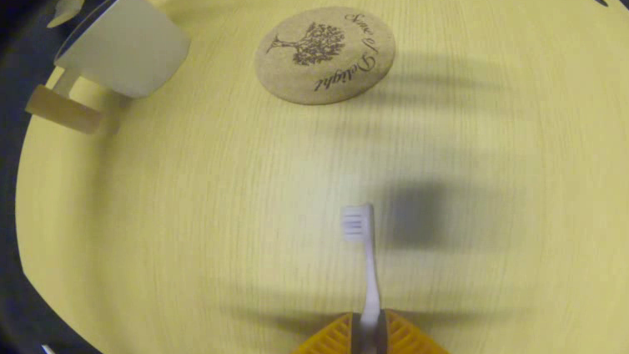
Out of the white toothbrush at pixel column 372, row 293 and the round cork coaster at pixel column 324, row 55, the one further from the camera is the round cork coaster.
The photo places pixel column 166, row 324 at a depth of 19 cm.
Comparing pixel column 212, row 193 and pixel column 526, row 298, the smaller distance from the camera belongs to pixel column 526, row 298.
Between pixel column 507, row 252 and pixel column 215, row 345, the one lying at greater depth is pixel column 215, row 345.
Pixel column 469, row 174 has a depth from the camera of 14 cm.
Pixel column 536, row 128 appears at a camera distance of 14 cm.
